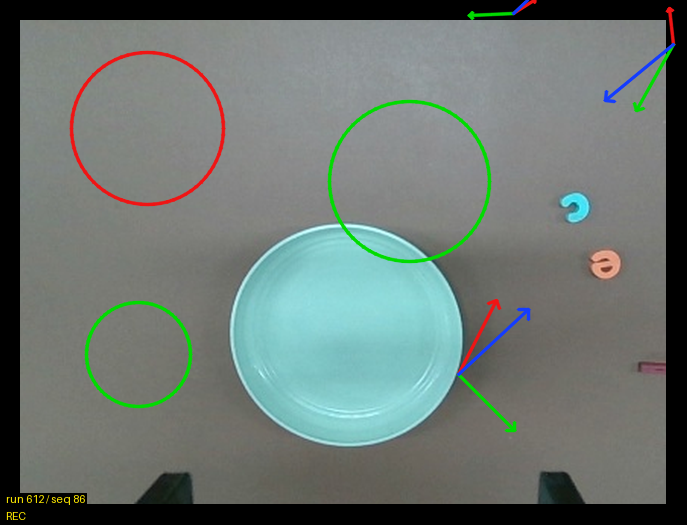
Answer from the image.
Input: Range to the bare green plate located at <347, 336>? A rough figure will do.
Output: 52 centimeters
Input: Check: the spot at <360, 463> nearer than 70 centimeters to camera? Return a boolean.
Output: True
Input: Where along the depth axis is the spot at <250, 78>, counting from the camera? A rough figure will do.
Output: 50 centimeters
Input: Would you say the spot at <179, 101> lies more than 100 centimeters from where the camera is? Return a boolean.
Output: False
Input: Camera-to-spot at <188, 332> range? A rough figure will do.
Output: 55 centimeters
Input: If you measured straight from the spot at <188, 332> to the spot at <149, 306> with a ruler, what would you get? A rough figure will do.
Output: 4 centimeters
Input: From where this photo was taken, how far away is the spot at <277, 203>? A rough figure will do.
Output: 51 centimeters
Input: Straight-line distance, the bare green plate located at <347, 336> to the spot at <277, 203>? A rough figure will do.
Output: 13 centimeters
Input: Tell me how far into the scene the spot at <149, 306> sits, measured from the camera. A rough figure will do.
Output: 54 centimeters
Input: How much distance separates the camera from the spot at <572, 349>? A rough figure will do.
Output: 51 centimeters
